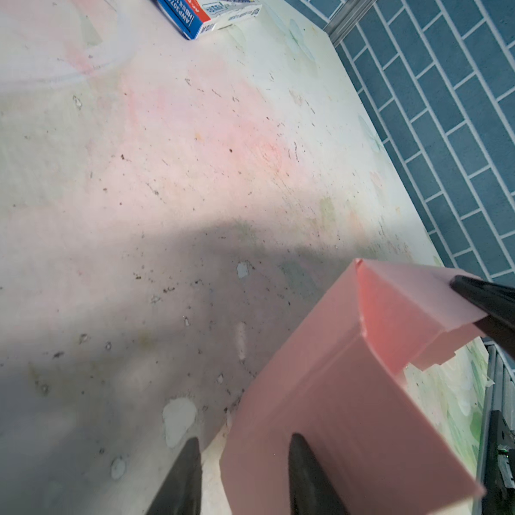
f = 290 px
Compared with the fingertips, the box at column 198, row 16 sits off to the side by 3.6 cm left.
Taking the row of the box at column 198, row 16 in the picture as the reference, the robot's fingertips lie below it.
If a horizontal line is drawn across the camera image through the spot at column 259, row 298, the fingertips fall below it.
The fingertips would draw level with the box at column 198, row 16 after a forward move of 27.3 cm.
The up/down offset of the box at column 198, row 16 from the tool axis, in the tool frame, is 17.1 cm up.
